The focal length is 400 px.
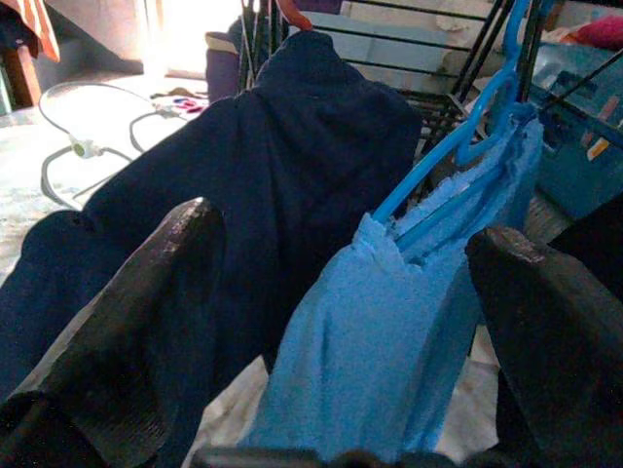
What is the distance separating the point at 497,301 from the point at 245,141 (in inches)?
7.43

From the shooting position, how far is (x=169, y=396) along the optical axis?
0.237 ft

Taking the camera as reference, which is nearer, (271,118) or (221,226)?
(221,226)

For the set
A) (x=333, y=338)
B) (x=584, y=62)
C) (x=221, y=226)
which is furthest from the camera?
(x=584, y=62)

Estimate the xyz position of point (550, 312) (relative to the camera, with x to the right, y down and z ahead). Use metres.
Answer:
(0.043, 0.015, 0.071)

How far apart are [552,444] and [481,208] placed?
0.212 m

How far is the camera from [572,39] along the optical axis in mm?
920

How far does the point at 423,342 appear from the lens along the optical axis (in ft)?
0.810

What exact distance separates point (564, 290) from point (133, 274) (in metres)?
0.076

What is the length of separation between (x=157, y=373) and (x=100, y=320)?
15 mm

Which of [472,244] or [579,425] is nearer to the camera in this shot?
[579,425]

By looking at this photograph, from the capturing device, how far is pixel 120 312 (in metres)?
0.062

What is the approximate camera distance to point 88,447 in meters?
0.057

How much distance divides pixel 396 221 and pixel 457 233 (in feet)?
0.144

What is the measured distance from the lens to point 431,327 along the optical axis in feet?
0.813

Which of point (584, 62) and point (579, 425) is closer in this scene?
point (579, 425)

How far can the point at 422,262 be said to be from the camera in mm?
245

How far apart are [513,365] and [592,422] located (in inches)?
0.77

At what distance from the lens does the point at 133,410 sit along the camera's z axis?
6.2 centimetres

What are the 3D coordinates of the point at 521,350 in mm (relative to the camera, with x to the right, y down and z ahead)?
(43, 24, 80)

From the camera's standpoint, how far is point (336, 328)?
22.6 centimetres

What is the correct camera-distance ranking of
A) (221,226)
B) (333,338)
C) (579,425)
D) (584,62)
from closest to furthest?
1. (579,425)
2. (221,226)
3. (333,338)
4. (584,62)

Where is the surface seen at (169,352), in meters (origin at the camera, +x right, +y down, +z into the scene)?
(-0.025, 0.022, 0.071)
